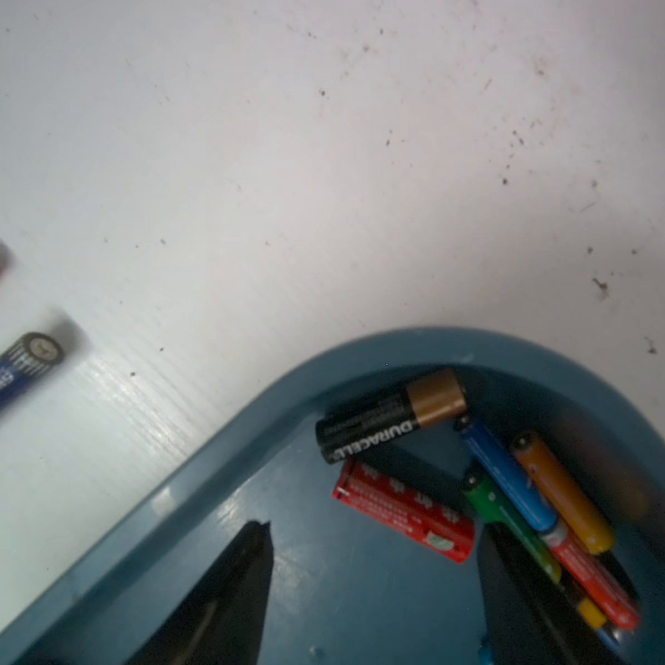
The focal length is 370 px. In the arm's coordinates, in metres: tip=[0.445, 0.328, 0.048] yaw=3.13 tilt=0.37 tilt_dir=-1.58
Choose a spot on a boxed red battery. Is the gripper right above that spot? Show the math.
Boxed red battery: at (403, 513)
Spot straight below the gripper: (367, 492)
Gap right in the picture ≈ 0.012 m
Gap up in the picture ≈ -0.006 m
Picture right, in the arm's axes = (cos(yaw), sin(yaw)) = (cos(3.13), sin(3.13)) = (-1.000, 0.012)
Picture up, in the arm's axes = (-sin(yaw), cos(yaw)) = (-0.012, -1.000)
Move = gap right × picture right + gap up × picture up = 0.012 × (-1.000, 0.012) + (-0.006) × (-0.012, -1.000) = (-0.012, 0.006) m
Target = tip + move = (0.445, 0.328) + (-0.012, 0.006) = (0.433, 0.334) m
Length of the move = √((-0.012)² + 0.006²) = 0.013 m
Lined up (within 0.02 m)? 0.013 < 0.02, so yes
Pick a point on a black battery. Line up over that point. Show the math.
Black battery: at (389, 417)
Spot straight below the gripper: (367, 492)
Gap right in the picture ≈ 0.007 m
Gap up in the picture ≈ 0.024 m
Picture right, in the arm's axes = (cos(yaw), sin(yaw)) = (cos(3.13), sin(3.13)) = (-1.000, 0.012)
Picture up, in the arm's axes = (-sin(yaw), cos(yaw)) = (-0.012, -1.000)
Move = gap right × picture right + gap up × picture up = 0.007 × (-1.000, 0.012) + 0.024 × (-0.012, -1.000) = (-0.007, -0.024) m
Target = tip + move = (0.445, 0.328) + (-0.007, -0.024) = (0.438, 0.304) m
Length of the move = √((-0.007)² + (-0.024)²) = 0.025 m
Already lined up (within 0.02 m)? 0.025 ≥ 0.02, so no
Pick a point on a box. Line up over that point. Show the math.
Box: at (201, 460)
Spot straight below the gripper: (367, 492)
Gap right in the picture ≈ -0.029 m
Gap up in the picture ≈ 0.033 m
Picture right, in the arm's axes = (cos(yaw), sin(yaw)) = (cos(3.13), sin(3.13)) = (-1.000, 0.012)
Picture up, in the arm's axes = (-sin(yaw), cos(yaw)) = (-0.012, -1.000)
Move = gap right × picture right + gap up × picture up = -0.029 × (-1.000, 0.012) + 0.033 × (-0.012, -1.000) = (0.029, -0.033) m
Target = tip + move = (0.445, 0.328) + (0.029, -0.033) = (0.474, 0.295) m
Length of the move = √(0.029² + (-0.033)²) = 0.044 m
Already lined up (within 0.02 m)? 0.044 ≥ 0.02, so no
